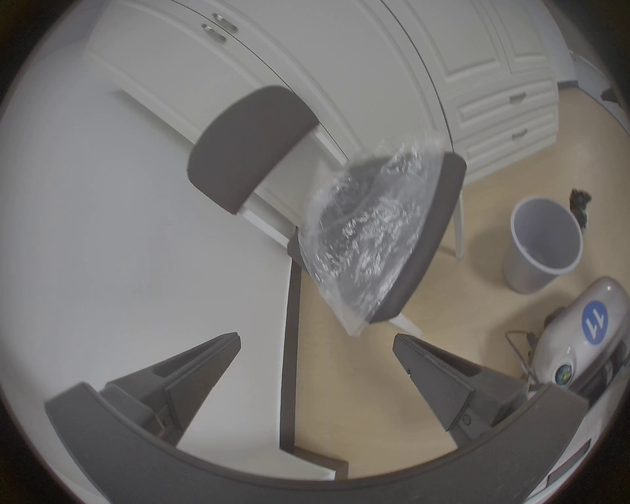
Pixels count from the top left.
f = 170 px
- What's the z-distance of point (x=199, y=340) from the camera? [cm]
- 47.8cm
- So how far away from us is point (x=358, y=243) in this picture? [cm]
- 27.0cm
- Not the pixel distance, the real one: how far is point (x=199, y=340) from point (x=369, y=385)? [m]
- 0.635m
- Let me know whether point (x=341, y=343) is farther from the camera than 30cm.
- yes
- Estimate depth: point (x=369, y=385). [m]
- 0.517m
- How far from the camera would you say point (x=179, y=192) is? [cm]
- 61.0cm
